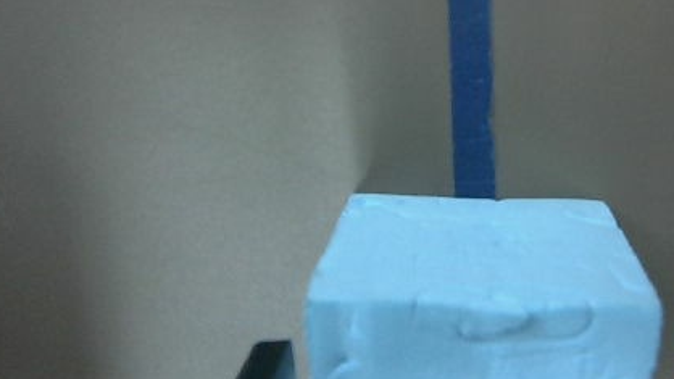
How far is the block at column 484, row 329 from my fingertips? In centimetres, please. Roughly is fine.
My estimate: 4 centimetres.
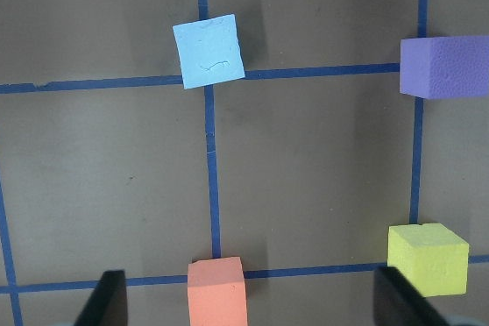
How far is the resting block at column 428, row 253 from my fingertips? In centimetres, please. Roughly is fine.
My estimate: 35 centimetres.
